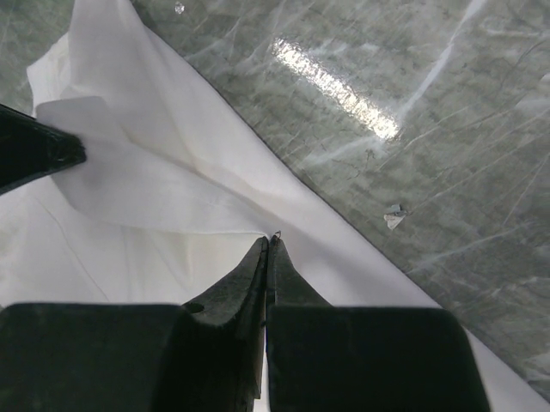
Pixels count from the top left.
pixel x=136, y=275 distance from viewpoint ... 0.236 m
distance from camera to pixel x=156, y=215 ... 0.198 m
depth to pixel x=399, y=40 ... 0.162 m
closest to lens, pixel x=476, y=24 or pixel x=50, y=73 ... pixel x=476, y=24
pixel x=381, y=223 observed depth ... 0.175 m
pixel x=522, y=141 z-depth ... 0.149 m
